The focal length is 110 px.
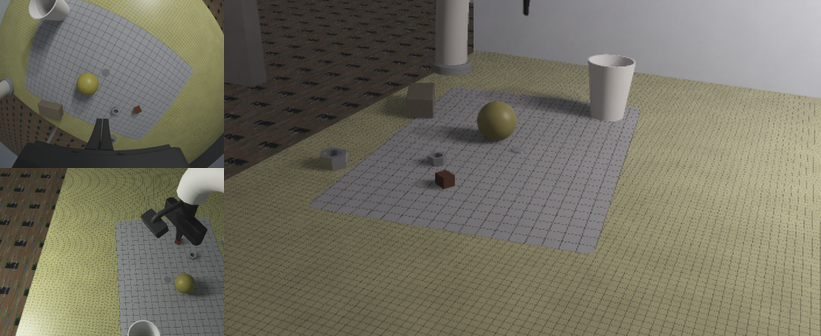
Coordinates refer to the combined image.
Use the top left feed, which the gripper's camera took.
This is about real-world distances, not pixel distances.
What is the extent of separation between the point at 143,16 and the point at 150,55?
123mm

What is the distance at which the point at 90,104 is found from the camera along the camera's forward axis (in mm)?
369

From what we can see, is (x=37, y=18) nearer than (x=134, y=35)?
Yes

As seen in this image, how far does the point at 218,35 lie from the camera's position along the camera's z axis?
0.26 metres

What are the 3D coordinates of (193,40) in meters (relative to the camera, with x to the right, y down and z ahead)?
(0.291, -0.158, 0.281)

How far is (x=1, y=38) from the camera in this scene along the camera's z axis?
261 millimetres

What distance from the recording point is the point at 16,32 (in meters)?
0.26

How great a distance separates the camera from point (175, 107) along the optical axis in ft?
1.24

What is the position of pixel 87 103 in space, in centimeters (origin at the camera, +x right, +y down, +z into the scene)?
(-8.8, 7.0, 36.8)

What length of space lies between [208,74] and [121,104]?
0.40 meters

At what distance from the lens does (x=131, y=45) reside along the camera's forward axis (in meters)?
0.30

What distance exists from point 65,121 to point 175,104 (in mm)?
459

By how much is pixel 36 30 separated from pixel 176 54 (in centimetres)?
49.0

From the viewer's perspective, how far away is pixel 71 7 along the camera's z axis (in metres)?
0.25

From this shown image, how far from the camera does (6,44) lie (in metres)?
0.27

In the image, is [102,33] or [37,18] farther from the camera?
[102,33]

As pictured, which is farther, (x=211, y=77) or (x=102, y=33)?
(x=211, y=77)
